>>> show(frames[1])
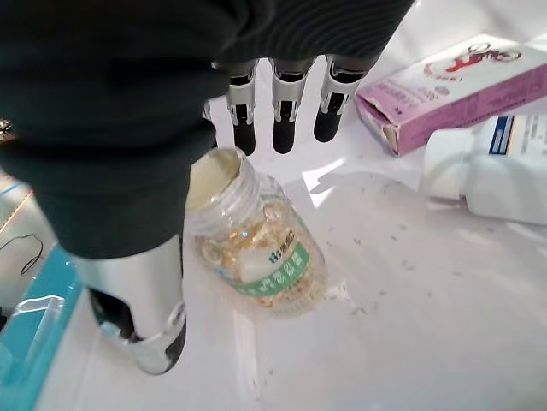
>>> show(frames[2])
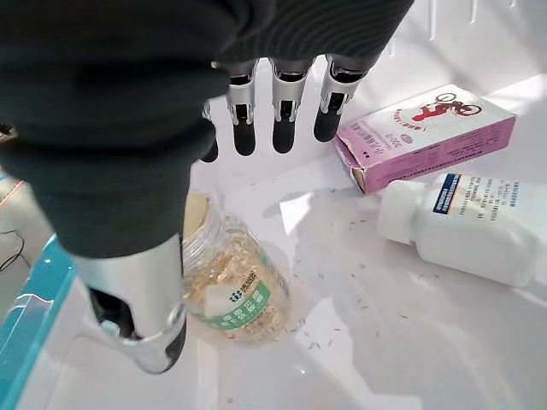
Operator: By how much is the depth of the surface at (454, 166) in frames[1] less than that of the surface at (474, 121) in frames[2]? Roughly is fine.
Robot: 0.04 meters
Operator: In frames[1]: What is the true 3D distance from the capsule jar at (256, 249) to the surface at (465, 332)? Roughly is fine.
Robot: 0.10 meters
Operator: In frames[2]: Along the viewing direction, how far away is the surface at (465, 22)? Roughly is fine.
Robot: 0.18 meters
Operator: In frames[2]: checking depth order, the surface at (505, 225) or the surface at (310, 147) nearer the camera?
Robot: the surface at (505, 225)
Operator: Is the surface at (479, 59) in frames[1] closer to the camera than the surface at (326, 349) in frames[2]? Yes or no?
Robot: no
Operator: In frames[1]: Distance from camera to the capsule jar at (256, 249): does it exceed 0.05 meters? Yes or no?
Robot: yes
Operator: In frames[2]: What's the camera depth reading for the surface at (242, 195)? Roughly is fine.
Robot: 0.25 meters
